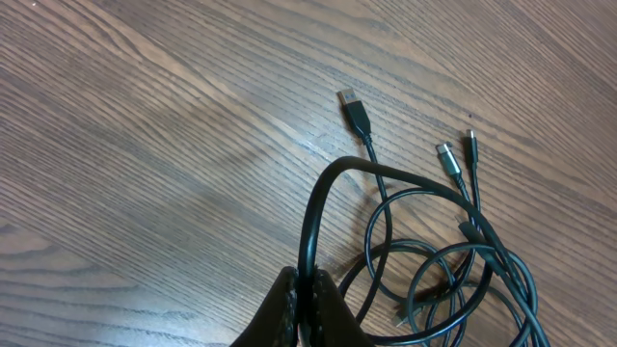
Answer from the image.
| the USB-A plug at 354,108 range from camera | 25.8 centimetres |
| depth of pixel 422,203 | 27.8 centimetres |
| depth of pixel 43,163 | 21.8 centimetres |
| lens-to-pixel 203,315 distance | 24.5 centimetres |
